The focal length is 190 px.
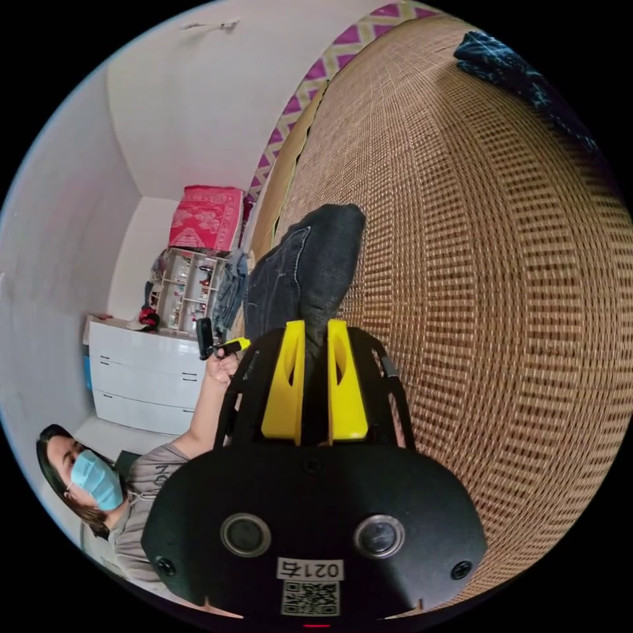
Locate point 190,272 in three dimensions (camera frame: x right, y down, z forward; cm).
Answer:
(-187.7, -70.9, 228.9)

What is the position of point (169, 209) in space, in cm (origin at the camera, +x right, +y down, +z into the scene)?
(-239.7, -178.8, 209.6)

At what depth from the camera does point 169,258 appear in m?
2.086

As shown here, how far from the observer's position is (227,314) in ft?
2.818

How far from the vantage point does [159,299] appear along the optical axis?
6.702 ft

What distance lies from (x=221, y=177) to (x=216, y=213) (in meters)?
0.497

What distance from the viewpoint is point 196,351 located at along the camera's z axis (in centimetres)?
200.6

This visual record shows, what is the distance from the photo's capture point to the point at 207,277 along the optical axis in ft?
7.994

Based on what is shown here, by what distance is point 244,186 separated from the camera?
2.012 meters

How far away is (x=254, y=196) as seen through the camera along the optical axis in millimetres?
2236

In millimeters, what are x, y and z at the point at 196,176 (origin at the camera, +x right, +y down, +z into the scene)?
(-1616, -1899, 1697)

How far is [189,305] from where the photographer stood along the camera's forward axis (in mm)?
2381

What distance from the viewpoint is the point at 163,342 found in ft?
5.938
